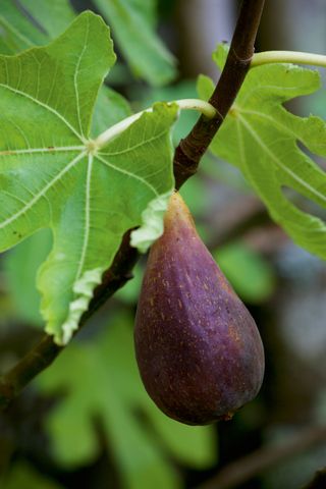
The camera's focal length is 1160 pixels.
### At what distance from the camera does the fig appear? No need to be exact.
34 centimeters

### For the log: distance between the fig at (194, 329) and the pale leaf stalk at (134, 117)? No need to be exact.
7 centimeters

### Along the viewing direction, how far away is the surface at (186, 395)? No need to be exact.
34 centimeters

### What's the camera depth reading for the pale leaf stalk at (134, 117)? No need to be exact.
35 centimeters

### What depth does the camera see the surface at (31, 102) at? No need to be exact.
35 centimeters

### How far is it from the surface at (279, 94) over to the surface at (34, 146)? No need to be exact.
8 centimeters

